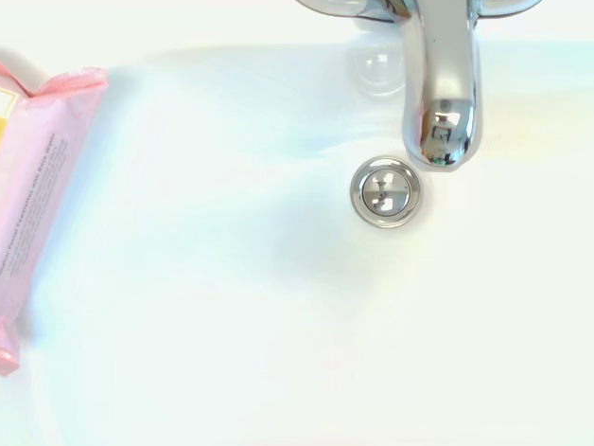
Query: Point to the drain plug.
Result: <387, 192>
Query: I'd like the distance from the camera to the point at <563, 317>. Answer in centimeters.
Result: Approximately 40.4 cm.
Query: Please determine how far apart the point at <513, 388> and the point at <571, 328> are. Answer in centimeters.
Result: Approximately 6.0 cm.
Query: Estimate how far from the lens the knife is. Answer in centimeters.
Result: This photo doesn't show any knife.
